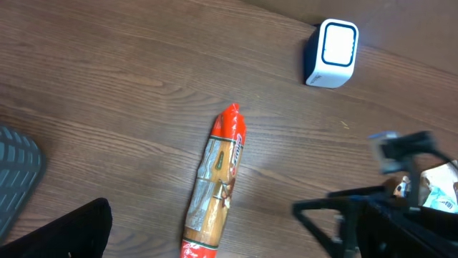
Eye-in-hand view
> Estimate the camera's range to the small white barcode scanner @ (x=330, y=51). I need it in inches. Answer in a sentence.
From the viewpoint of this photo, the small white barcode scanner @ (x=330, y=51) is 19 inches away.
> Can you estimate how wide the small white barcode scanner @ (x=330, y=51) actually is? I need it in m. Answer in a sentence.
The physical width of the small white barcode scanner @ (x=330, y=51) comes out to 0.11 meters.
